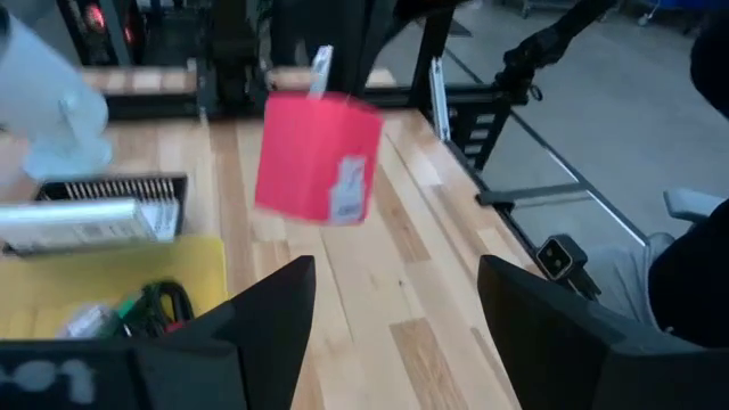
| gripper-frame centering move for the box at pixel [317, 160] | Left 2.6 cm, up 3.1 cm. |
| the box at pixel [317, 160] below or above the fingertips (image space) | Above. |
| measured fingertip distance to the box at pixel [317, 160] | 4.3 cm. |
